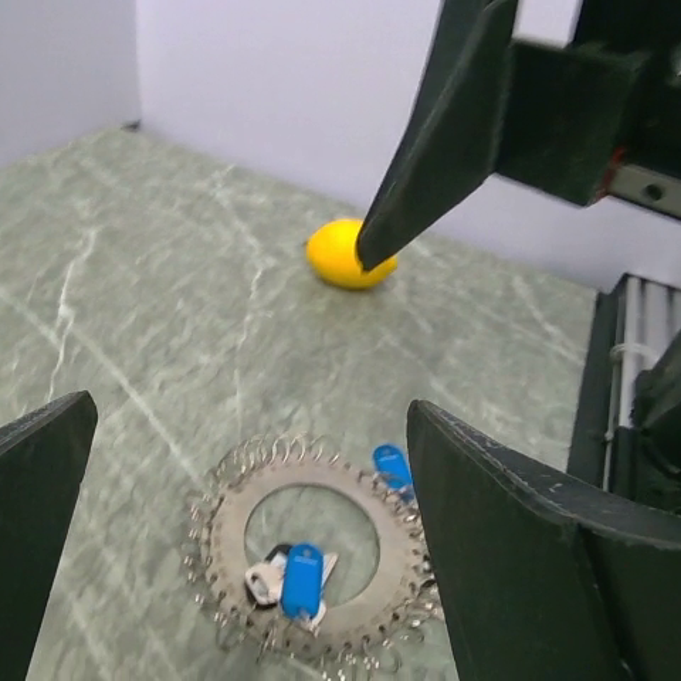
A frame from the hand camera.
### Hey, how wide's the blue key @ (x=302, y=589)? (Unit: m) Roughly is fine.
0.02 m

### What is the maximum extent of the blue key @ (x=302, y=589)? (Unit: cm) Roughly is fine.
4 cm

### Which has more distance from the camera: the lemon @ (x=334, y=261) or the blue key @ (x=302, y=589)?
the lemon

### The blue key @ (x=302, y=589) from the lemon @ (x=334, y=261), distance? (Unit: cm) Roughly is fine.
32 cm

